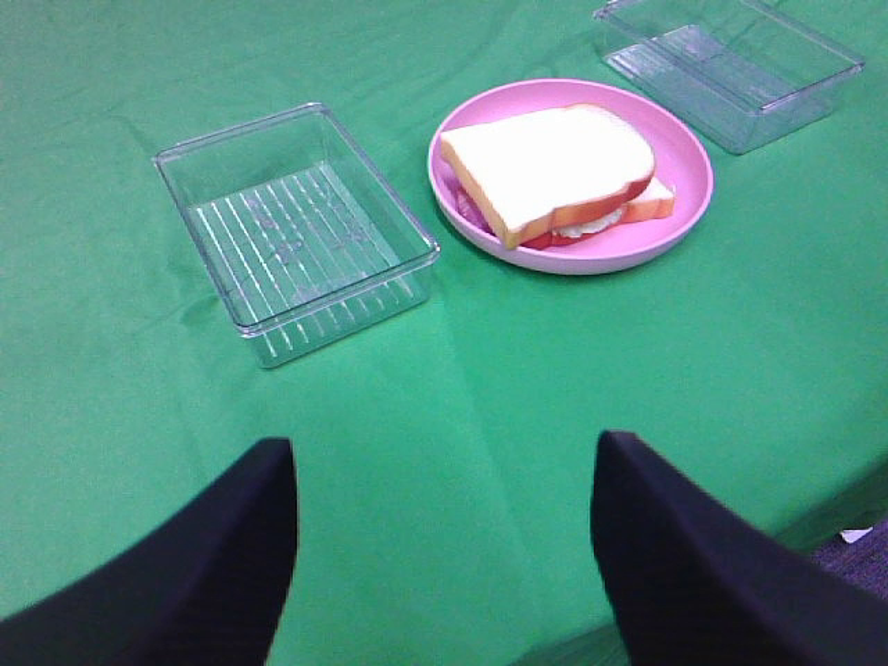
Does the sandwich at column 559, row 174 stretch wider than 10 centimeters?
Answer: yes
